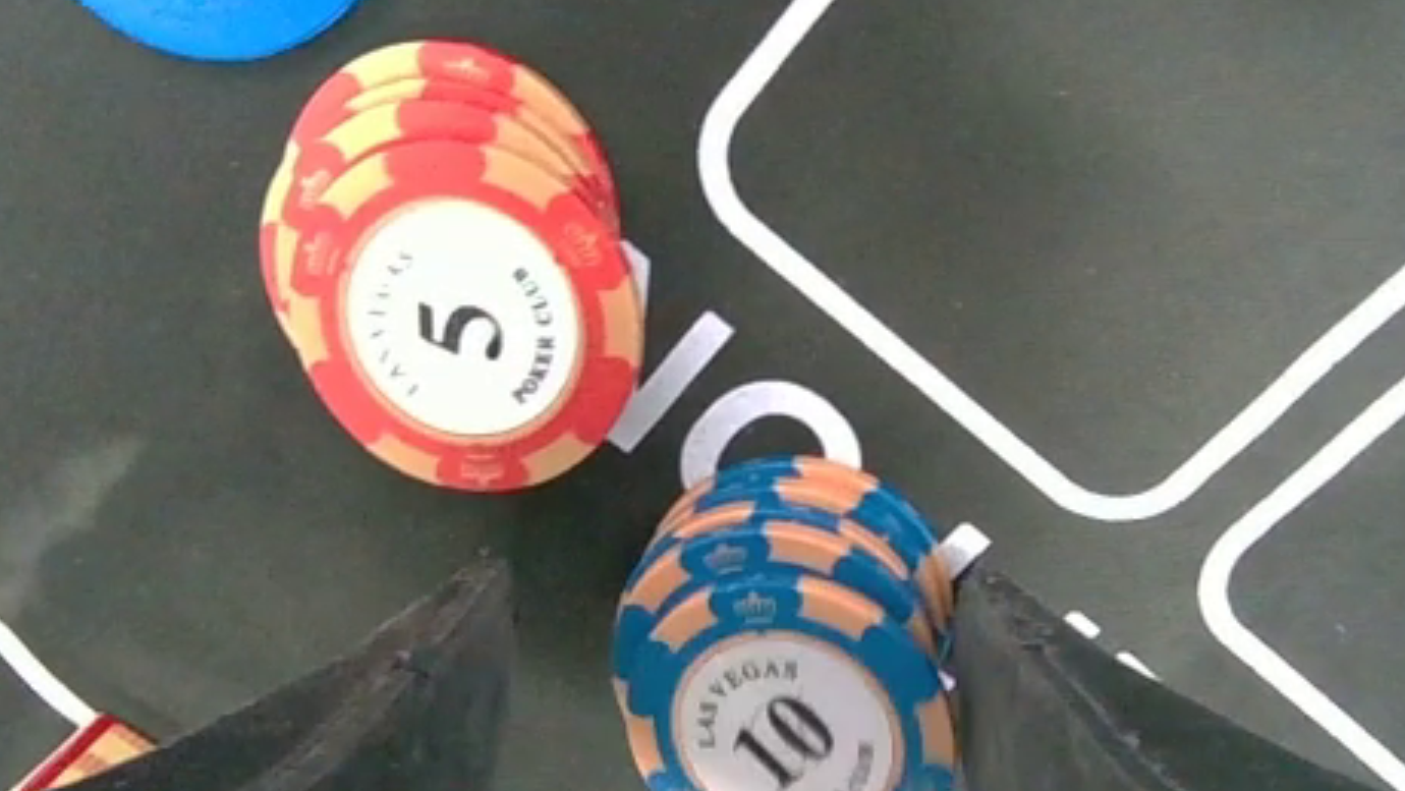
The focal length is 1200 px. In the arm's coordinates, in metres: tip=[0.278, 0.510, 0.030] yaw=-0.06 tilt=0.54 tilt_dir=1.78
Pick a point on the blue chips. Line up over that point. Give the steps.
Blue chips: pixel (792, 713)
Where the gripper would land: (731, 592)
Gap right in the picture ≈ 0.010 m
Gap up in the picture ≈ -0.009 m
Picture right, in the arm's axes = (cos(yaw), sin(yaw)) = (cos(-0.06), sin(-0.06)) = (0.998, -0.060)
Picture up, in the arm's axes = (-sin(yaw), cos(yaw)) = (0.060, 0.998)
Move = gap right · picture right + gap up · picture up = 0.010 · (0.998, -0.060) + (-0.009) · (0.060, 0.998) = (0.009, -0.010) m
Goal = tip + move = (0.278, 0.510) + (0.009, -0.010) = (0.287, 0.500) m
Distance to move = √(0.009² + (-0.010)²) = 0.013 m
Lined up already (within 0.02 m)? 0.013 < 0.02, so yes
